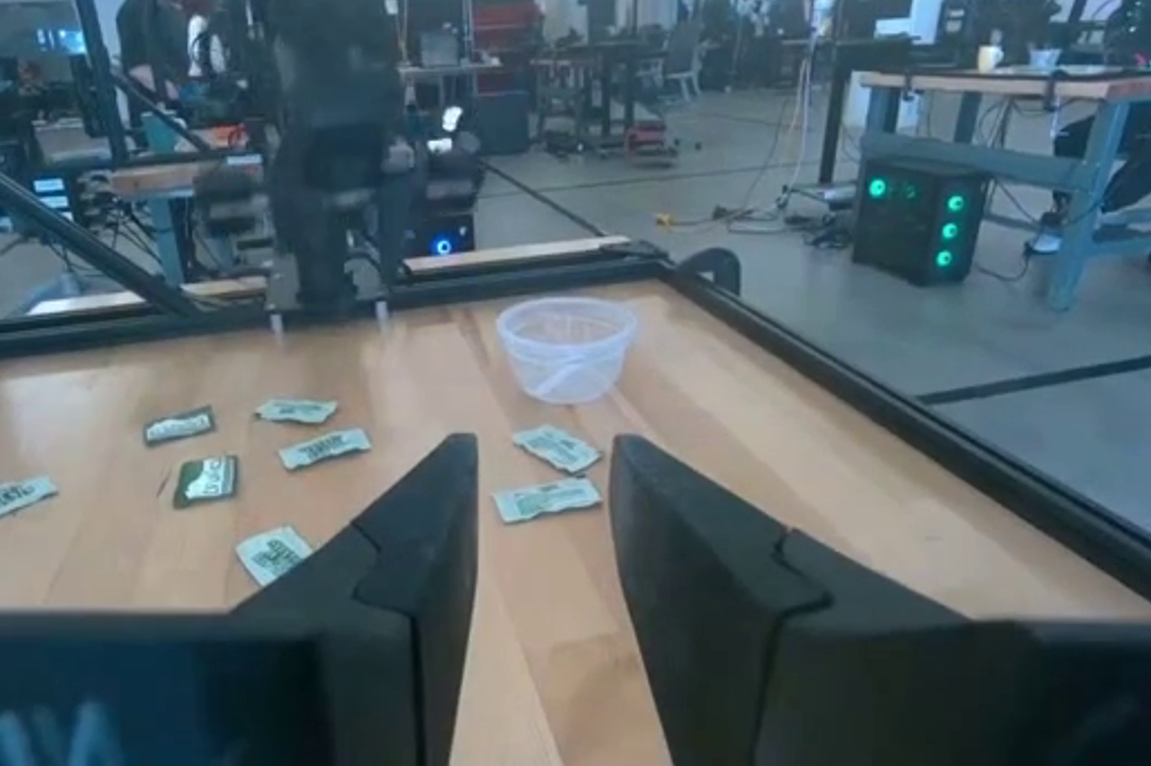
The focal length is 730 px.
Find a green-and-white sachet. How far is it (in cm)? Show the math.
Pixel: (559, 496)
Opposite edges: (498, 509), (595, 491)
Size in pixels = √((595 − 498)² + (509 − 491)²) = 99 px
Real size ≈ 6.1 cm
Distance from the camera = focal length × real size / size in pixels = 730 × 6.1 / 99 = 45.0 cm
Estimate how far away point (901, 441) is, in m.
0.48
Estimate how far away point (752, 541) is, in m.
0.07
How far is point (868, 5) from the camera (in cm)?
364.8
